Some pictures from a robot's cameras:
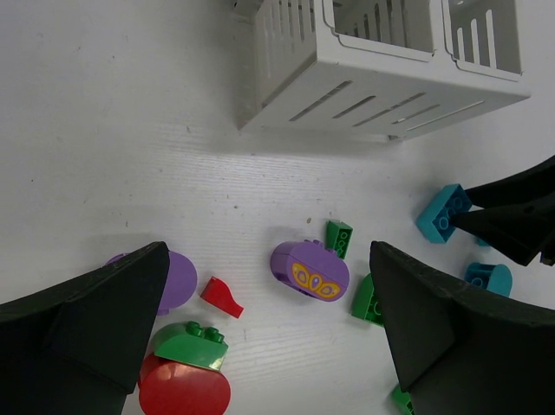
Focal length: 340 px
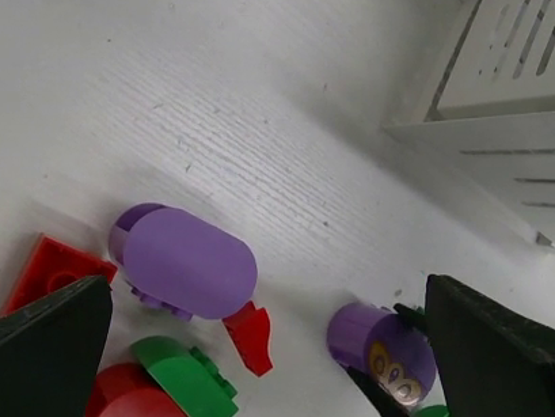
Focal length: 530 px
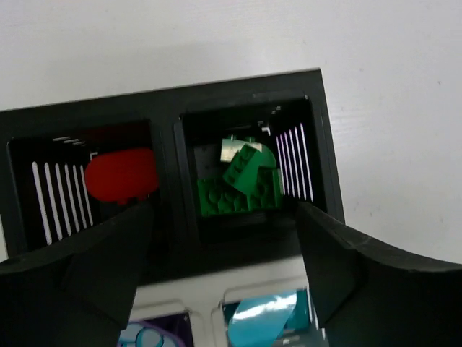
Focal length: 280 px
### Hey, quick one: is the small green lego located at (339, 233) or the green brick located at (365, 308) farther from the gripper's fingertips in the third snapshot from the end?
the green brick

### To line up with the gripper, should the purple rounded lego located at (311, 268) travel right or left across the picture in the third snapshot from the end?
left

